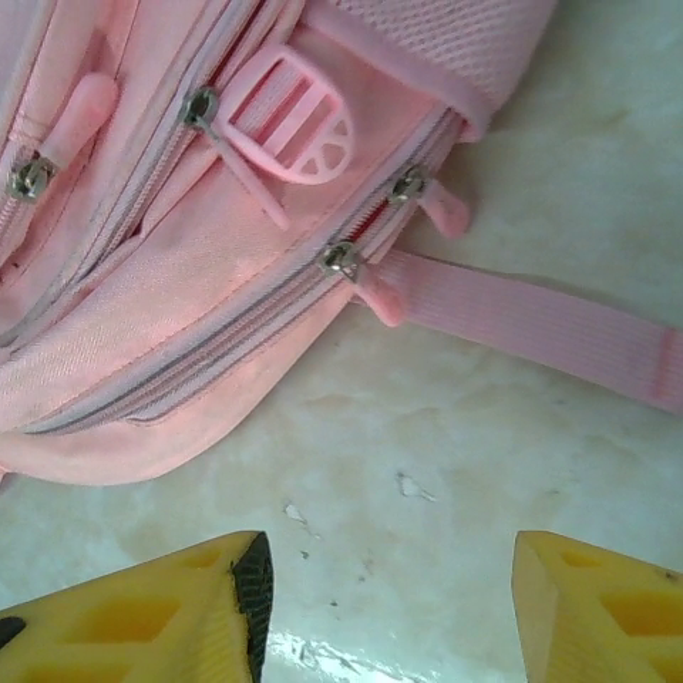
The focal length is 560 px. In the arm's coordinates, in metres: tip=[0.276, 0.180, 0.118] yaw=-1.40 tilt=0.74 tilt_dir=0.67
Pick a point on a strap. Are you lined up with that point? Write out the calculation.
Strap: pixel (544, 326)
Spot straight below the gripper: (516, 503)
Offset right in the image ≈ 0.012 m
Offset up in the image ≈ 0.062 m
Image right, in the arm's axes = (cos(yaw), sin(yaw)) = (cos(-1.40), sin(-1.40)) = (0.170, -0.985)
Image up, in the arm's axes = (-sin(yaw), cos(yaw)) = (0.985, 0.170)
Move = offset right × image right + offset up × image up = 0.012 × (0.170, -0.985) + 0.062 × (0.985, 0.170) = (0.063, -0.001) m
New position = tip + move = (0.276, 0.180) + (0.063, -0.001) = (0.339, 0.179) m
Distance to move = √(0.063² + (-0.001)²) = 0.063 m
Lined up (within 0.02 m)? 0.063 ≥ 0.02, so no
